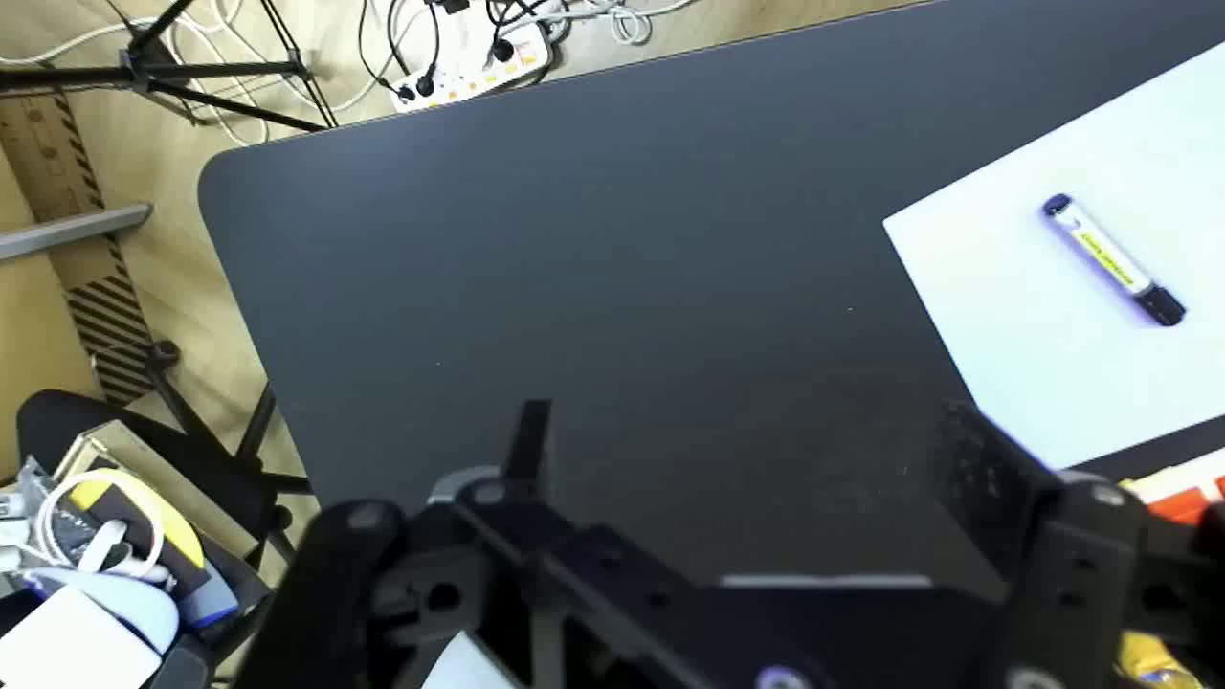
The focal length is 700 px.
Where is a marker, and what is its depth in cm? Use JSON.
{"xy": [1150, 295], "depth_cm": 49.8}
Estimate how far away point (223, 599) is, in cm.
127.6
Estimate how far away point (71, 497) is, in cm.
126.3
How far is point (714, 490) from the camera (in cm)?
66.5
